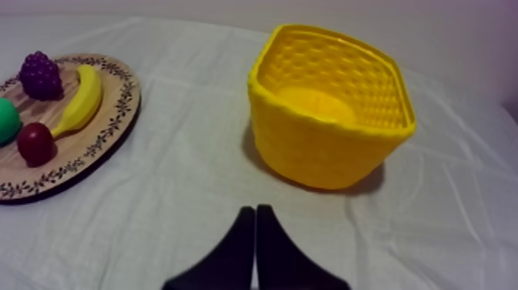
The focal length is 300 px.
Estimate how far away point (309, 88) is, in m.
0.459
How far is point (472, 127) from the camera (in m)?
0.501
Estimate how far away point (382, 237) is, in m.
0.303
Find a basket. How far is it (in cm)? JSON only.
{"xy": [308, 146], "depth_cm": 28.2}
